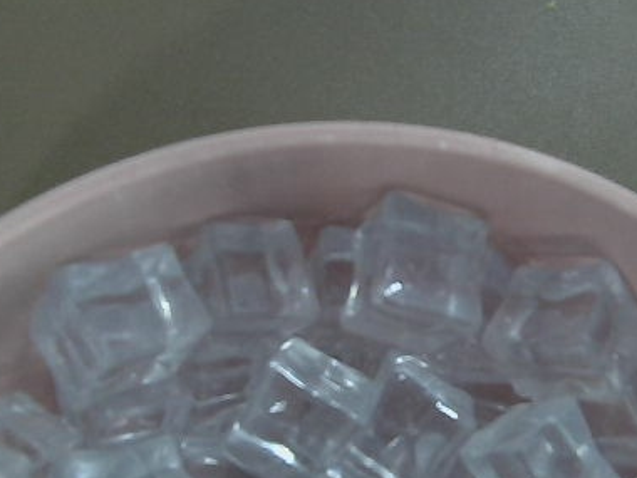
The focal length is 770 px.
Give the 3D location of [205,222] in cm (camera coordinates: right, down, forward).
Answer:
(-2.0, -0.3, 14.2)

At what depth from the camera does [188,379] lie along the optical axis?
154mm

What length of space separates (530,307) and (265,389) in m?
0.054

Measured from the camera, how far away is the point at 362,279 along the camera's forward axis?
14.8 cm

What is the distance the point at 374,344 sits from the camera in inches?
5.98

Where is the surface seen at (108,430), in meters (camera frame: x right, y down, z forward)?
(-0.040, 0.036, 0.151)

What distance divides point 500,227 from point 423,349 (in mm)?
29

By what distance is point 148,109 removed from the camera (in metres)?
0.224

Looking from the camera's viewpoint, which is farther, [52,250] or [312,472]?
[312,472]

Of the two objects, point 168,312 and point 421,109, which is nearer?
point 168,312

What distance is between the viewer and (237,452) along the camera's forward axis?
0.157 metres

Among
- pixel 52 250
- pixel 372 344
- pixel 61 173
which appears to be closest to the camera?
pixel 52 250

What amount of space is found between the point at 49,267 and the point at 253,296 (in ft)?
0.118

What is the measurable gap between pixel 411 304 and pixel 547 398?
0.034m

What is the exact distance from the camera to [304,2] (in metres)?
0.230

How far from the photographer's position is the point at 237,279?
14.9 centimetres

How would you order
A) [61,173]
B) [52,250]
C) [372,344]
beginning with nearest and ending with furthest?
1. [52,250]
2. [372,344]
3. [61,173]

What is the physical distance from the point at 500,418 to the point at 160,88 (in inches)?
5.24

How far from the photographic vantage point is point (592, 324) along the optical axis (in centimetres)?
14.6

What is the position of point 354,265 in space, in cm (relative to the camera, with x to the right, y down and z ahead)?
(0.7, 0.5, 14.9)

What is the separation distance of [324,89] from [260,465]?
0.375 ft

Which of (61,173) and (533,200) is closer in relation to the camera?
(533,200)

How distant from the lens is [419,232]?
0.145 metres
